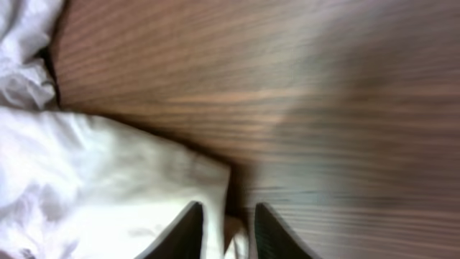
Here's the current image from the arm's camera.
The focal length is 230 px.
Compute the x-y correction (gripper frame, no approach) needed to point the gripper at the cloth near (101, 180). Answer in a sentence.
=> It's 11.3 cm to the left and 5.7 cm down.
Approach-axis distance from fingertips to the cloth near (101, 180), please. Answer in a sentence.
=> The cloth near (101, 180) is 9.6 cm ahead.
